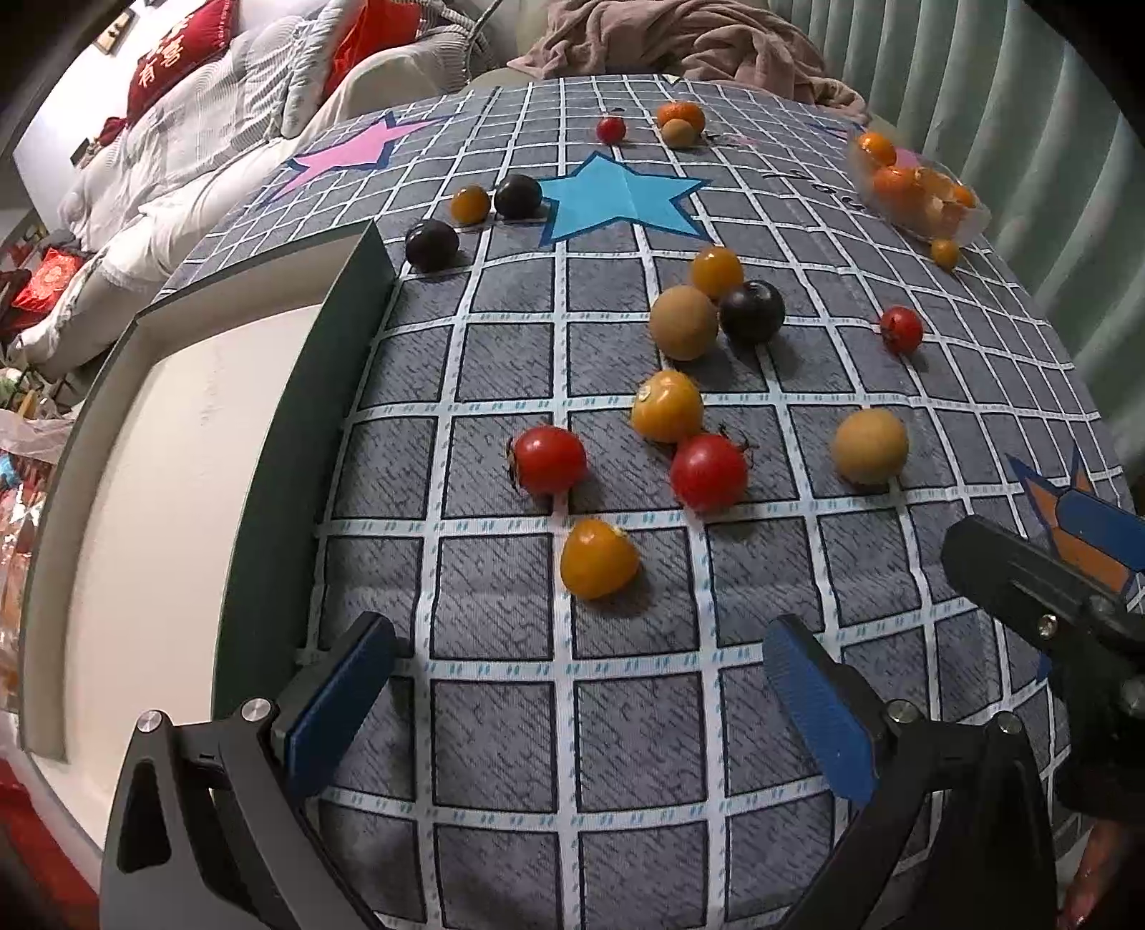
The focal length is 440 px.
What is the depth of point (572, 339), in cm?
15.9
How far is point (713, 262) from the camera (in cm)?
15.6
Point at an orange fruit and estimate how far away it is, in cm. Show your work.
Location: (597, 559)
Edge pixels: (580, 599), (616, 527)
Apparent span = √((616 - 580)² + (599 - 527)²) = 80 px
Actual span ≈ 2.1 cm
Distance = focal length · actual span / apparent span = 440 · 2.1 / 80 = 11.6 cm
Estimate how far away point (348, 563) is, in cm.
12.3
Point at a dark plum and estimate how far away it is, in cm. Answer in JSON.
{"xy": [752, 310], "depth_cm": 14.0}
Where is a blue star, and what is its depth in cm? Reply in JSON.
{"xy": [615, 196], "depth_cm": 21.2}
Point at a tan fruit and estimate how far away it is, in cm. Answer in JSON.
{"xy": [683, 322], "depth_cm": 13.7}
